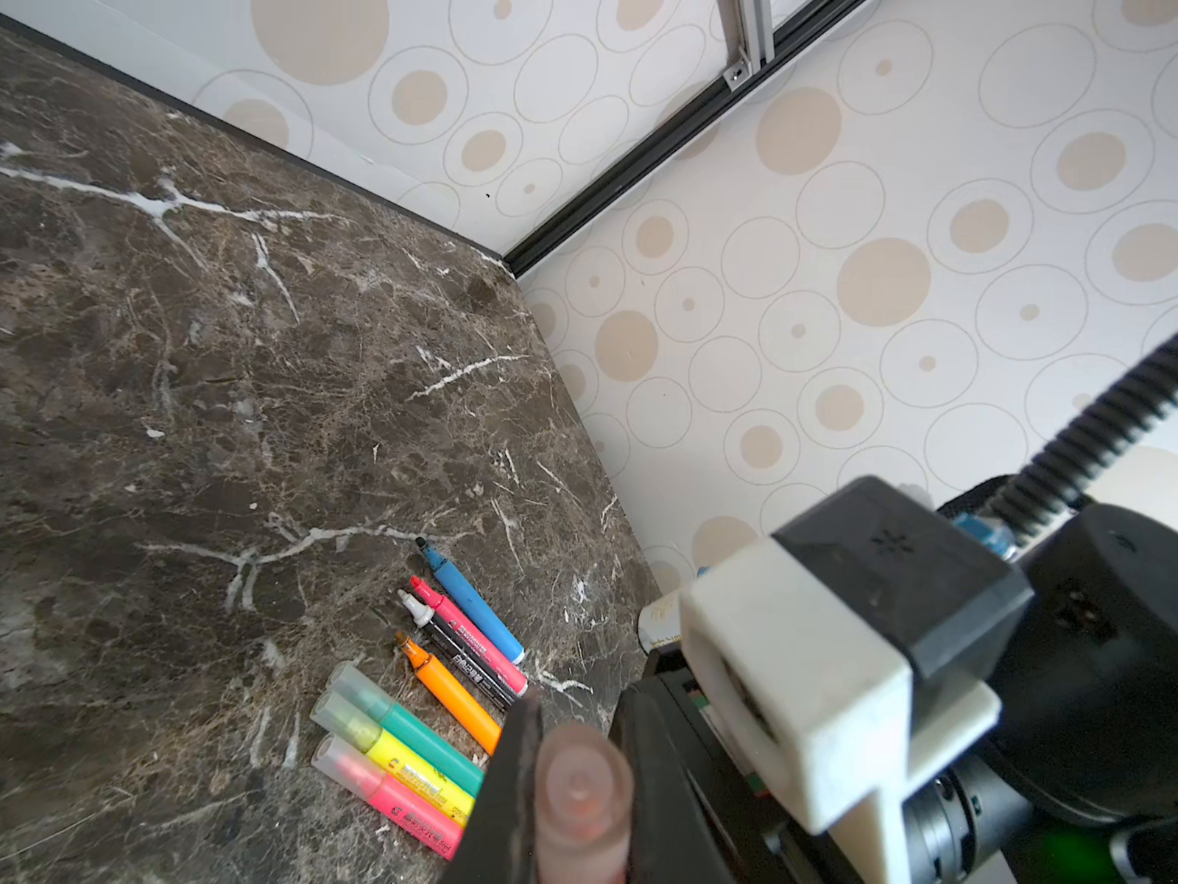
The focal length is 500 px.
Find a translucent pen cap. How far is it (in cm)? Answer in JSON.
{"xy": [341, 759], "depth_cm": 24.8}
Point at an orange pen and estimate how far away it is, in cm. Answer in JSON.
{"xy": [434, 676], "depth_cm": 31.7}
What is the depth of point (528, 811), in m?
0.066
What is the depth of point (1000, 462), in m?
0.608
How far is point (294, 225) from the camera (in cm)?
40.6
